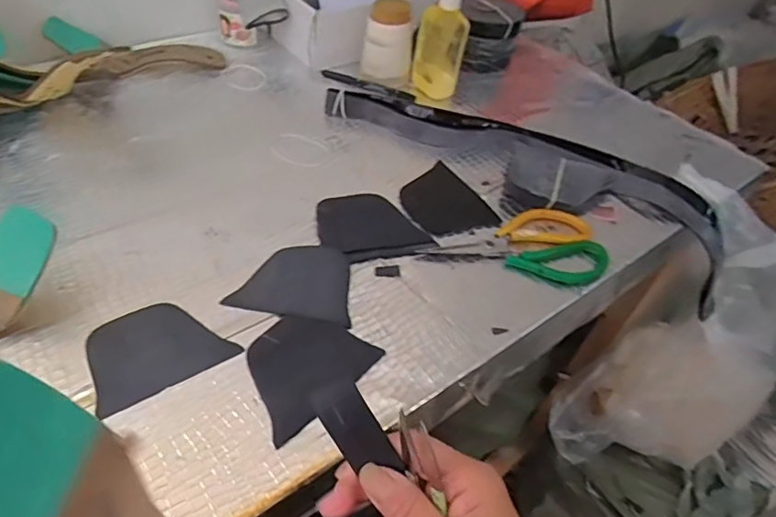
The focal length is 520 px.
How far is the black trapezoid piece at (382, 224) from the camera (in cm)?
56.0
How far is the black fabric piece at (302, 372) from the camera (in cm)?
44.3
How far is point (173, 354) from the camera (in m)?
0.446
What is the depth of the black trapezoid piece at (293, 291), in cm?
50.1
